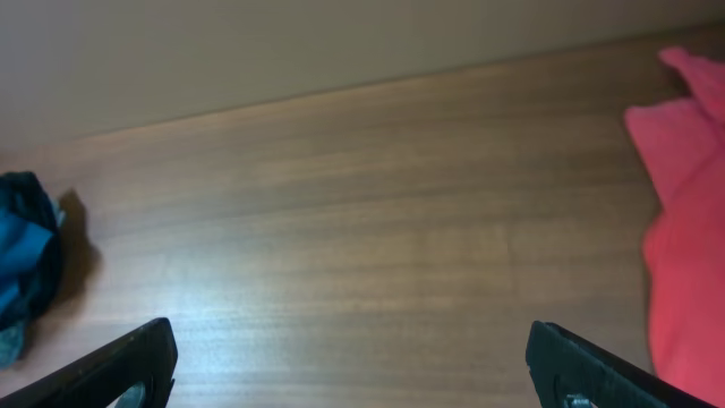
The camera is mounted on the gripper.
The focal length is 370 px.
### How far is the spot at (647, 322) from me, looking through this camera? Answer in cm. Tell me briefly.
Close to 37.5 cm.

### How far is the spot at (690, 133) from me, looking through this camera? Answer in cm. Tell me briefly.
Close to 45.6 cm.

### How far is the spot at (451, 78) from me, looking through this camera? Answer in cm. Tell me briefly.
Close to 60.0 cm.

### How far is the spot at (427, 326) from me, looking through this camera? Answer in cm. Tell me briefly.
Close to 41.9 cm.

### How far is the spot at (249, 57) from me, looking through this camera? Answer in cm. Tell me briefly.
Close to 58.0 cm.

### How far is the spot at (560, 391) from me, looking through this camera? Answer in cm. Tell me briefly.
Close to 8.3 cm.

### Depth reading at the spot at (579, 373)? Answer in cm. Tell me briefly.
Roughly 7.5 cm.

